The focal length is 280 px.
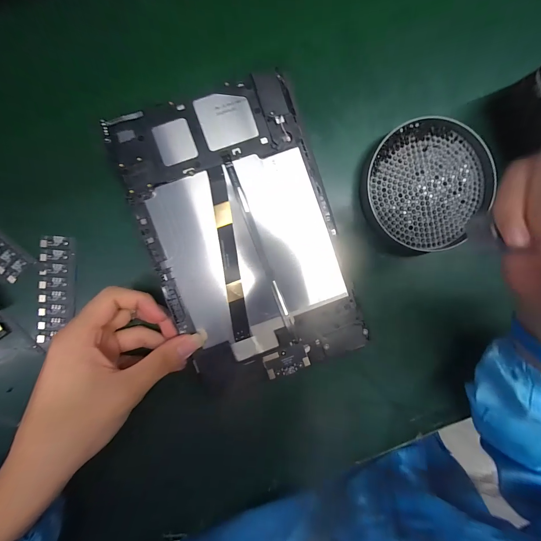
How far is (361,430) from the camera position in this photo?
0.281m

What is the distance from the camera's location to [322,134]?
259 mm

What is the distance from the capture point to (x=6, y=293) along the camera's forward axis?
0.250 meters

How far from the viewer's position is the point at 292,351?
23.9cm

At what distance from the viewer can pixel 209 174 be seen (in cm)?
22.7

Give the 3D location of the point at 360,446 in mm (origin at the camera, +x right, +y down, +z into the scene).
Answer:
(90, 176, 277)

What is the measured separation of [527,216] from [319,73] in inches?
8.89

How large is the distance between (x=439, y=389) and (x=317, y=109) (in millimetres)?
295

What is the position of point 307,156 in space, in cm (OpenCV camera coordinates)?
(3.1, -9.6, 23.2)

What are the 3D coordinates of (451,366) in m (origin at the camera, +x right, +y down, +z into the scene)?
(0.177, 0.094, 0.270)

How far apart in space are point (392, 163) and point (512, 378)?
0.643 feet

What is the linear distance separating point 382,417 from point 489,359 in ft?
0.376

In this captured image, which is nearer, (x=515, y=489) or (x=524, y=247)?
(x=524, y=247)

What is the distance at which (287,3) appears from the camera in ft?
0.944

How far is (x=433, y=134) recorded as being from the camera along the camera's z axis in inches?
9.93

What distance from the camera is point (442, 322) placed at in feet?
0.875

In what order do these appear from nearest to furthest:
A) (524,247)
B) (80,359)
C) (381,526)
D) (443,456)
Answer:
(524,247) → (80,359) → (381,526) → (443,456)

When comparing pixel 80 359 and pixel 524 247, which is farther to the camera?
pixel 80 359

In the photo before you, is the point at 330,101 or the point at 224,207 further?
the point at 330,101

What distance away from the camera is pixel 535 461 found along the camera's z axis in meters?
0.210

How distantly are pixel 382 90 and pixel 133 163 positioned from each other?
237 mm

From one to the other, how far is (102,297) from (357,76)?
0.985 ft

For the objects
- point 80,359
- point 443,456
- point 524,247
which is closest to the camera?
point 524,247
